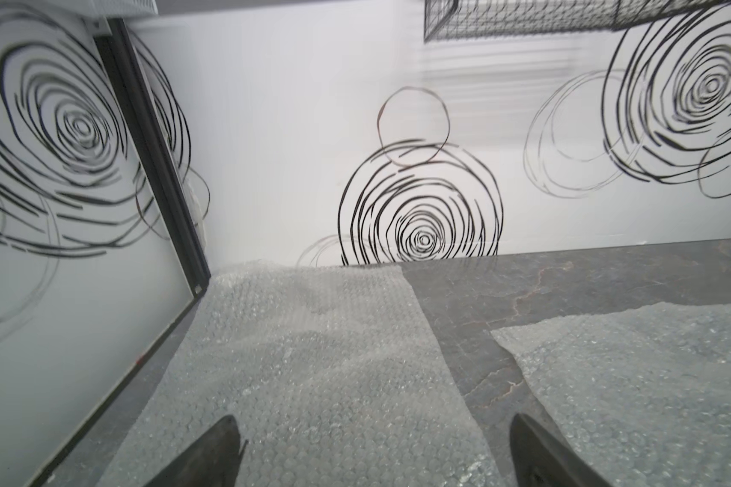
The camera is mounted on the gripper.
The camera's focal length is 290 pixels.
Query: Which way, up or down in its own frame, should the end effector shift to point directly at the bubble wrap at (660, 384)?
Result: Go down.
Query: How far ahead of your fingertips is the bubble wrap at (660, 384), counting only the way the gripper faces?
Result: 0.128 meters in the pointing direction.
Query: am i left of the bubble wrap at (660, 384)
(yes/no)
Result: Yes
